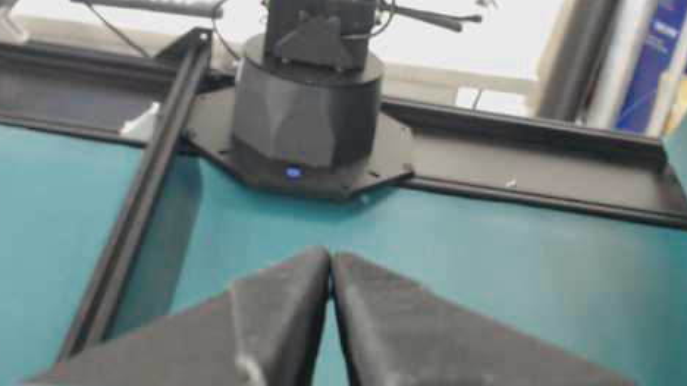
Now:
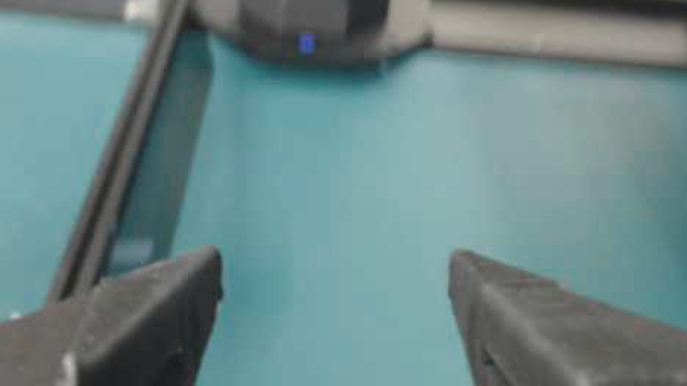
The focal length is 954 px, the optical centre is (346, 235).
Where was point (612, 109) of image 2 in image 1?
[580, 254]
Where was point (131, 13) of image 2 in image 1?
[128, 128]
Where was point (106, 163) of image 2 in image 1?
[96, 283]
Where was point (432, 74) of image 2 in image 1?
[411, 208]
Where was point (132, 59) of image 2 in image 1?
[125, 176]
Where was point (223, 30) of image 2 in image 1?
[215, 151]
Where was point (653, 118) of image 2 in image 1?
[618, 265]
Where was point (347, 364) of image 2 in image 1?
out of view
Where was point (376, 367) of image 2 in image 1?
out of view
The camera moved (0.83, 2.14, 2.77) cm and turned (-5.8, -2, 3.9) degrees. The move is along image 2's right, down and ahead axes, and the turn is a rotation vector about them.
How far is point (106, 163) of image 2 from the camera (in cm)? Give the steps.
Same point in image 1: (96, 283)
Lens distortion: small
Without the rotation = (96, 283) rotated by (5.8, 2, -3.9) degrees = (132, 202)
Parallax in y = 202 - 163 = 39 px
Pixels from centre = 202 - 235 = -33 px
Depth = (focal length · move down - pixels from centre · move ahead) / parallax = (954 · 2.14 - (-33) · 2.77) / 39 = (2041.56 - (-91.41)) / 39 = 2132.97 / 39 = 54.7 cm
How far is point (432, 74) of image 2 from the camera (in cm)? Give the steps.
Same point in image 1: (411, 208)
Lens distortion: small
Without the rotation = (411, 208) rotated by (5.8, 2, -3.9) degrees = (440, 105)
Parallax in y = 105 - 74 = 31 px
Pixels from centre = 105 - 235 = -130 px
Depth = (focal length · move down - pixels from centre · move ahead) / parallax = (954 · 2.14 - (-130) · 2.77) / 31 = (2041.56 - (-360.1)) / 31 = 2401.66 / 31 = 77.5 cm
